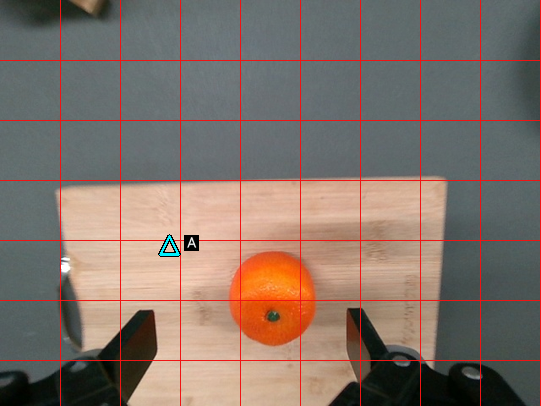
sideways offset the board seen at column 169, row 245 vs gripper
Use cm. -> 8.0 cm to the left, approximately.
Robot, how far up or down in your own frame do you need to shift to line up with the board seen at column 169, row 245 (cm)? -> Moving 1.7 cm up aligns it.
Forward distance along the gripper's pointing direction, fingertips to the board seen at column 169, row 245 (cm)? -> Looks like 12.3 cm.
